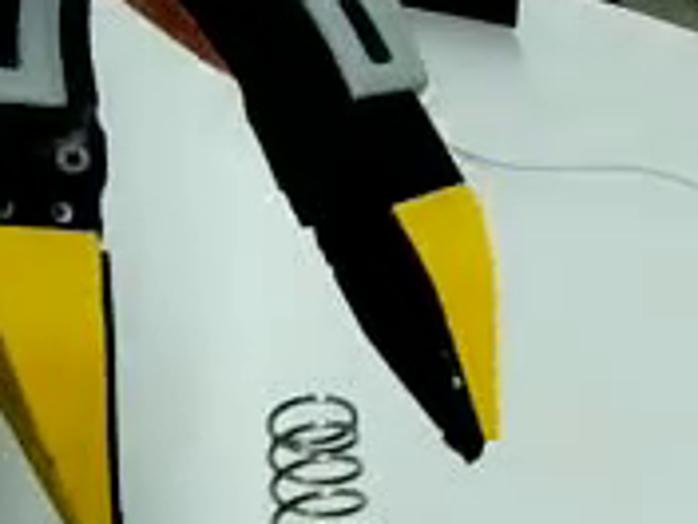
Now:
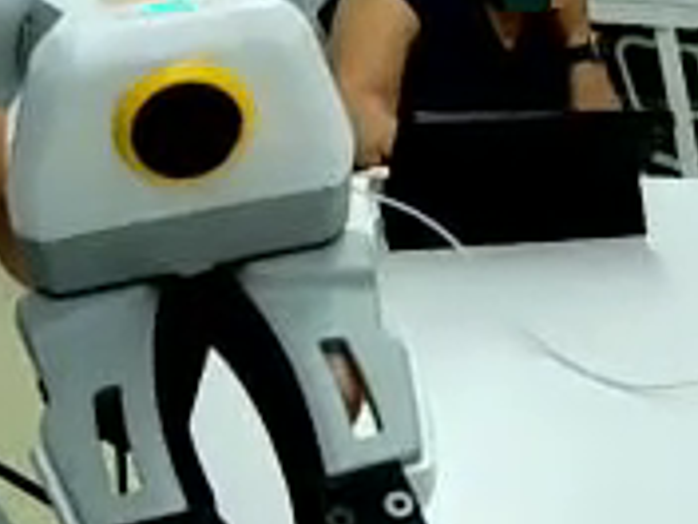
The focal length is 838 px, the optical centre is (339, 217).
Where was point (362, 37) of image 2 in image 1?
out of view
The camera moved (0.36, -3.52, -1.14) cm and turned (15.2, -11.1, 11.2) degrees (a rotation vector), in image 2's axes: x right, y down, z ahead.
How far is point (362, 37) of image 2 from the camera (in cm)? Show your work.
Same point in image 1: out of view, so can't triangulate
Estimated depth ≈ 106.6 cm
